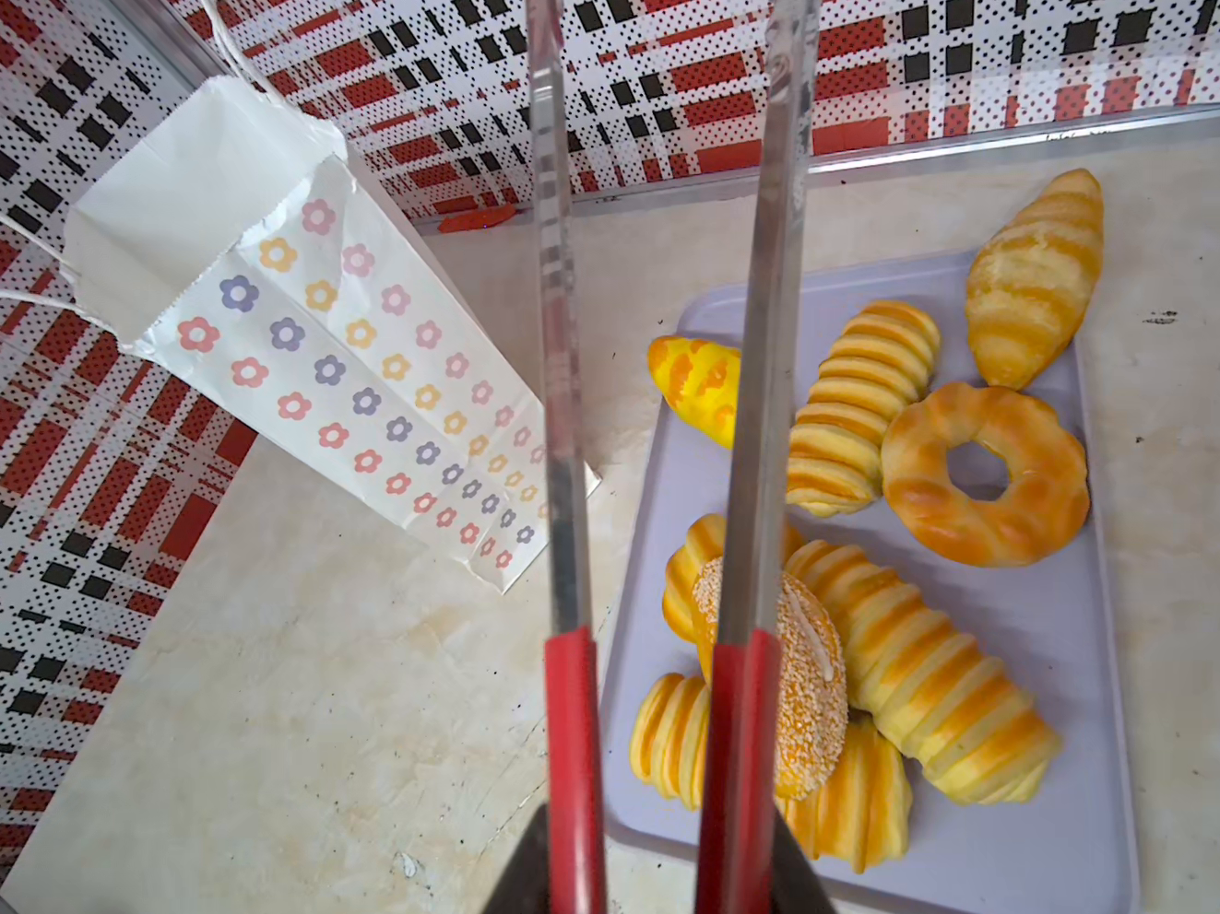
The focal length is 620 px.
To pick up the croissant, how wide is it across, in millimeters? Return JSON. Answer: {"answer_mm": 68}
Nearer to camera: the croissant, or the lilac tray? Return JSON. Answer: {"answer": "lilac tray"}
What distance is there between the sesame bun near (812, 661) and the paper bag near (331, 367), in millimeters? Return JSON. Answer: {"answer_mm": 264}
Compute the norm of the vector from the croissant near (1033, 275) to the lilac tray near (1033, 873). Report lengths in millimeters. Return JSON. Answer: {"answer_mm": 289}
